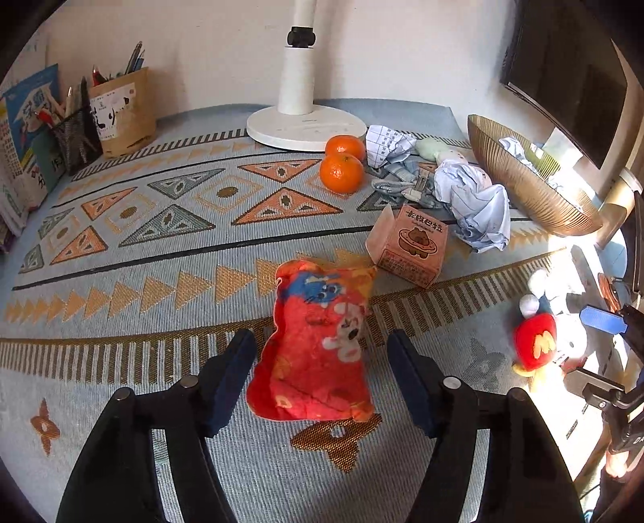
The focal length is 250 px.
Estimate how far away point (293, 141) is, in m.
0.24
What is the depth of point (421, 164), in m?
0.27
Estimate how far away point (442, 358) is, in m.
0.13
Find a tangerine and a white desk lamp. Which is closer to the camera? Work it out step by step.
Tangerine: pixel (341, 171), depth ≈ 18.9 cm
White desk lamp: pixel (298, 124), depth ≈ 26.7 cm
Compare the depths: 18.9 < 26.7
Closer to the camera: tangerine
